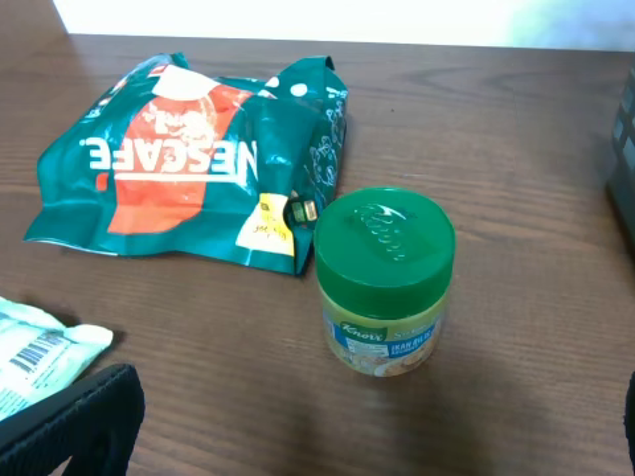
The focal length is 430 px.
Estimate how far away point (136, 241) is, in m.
0.29
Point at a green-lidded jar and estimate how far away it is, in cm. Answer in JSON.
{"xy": [384, 232], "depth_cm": 19.9}
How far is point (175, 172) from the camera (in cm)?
29.1
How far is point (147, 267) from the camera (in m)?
0.30
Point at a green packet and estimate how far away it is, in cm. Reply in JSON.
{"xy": [189, 169], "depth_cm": 29.1}
